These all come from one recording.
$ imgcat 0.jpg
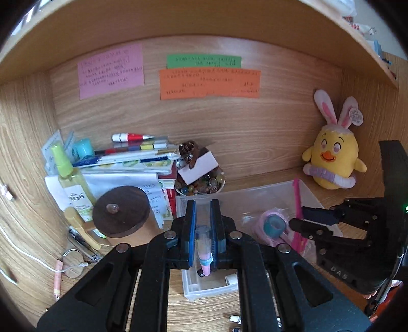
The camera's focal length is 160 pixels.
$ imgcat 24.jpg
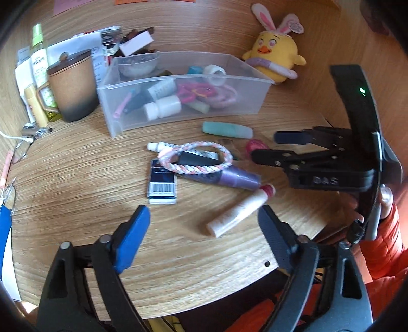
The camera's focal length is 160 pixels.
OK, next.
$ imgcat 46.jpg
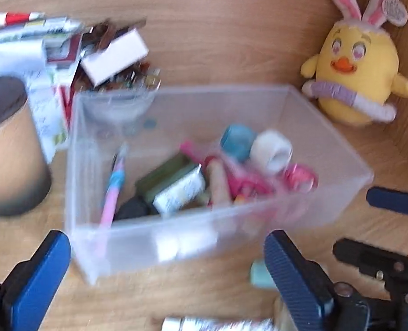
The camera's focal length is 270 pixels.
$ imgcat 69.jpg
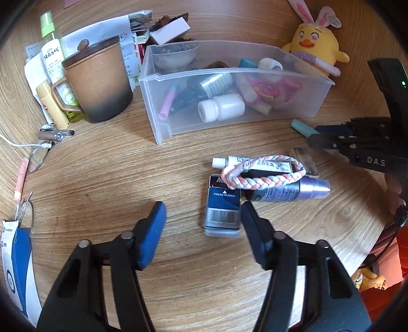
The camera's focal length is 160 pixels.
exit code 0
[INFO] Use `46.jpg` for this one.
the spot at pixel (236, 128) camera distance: 27.4 centimeters
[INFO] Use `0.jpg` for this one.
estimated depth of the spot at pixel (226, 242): 7.5 centimeters
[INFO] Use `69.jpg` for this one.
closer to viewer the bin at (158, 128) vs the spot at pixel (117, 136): The bin at (158, 128)
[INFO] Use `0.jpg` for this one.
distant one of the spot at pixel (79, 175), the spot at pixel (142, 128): The spot at pixel (142, 128)
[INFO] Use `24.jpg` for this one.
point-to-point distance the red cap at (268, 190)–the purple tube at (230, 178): 4.3 centimeters
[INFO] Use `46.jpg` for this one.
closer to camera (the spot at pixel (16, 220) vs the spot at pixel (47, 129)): The spot at pixel (16, 220)
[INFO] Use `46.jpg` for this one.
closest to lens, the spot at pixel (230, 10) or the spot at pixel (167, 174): The spot at pixel (167, 174)
